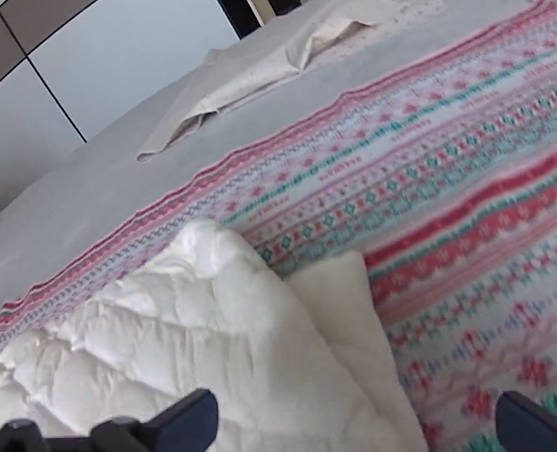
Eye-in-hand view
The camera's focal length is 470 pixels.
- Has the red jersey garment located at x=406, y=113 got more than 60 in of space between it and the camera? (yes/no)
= No red jersey garment in this image.
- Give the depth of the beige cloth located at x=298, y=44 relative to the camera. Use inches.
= 29.3
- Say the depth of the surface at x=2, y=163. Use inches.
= 84.2
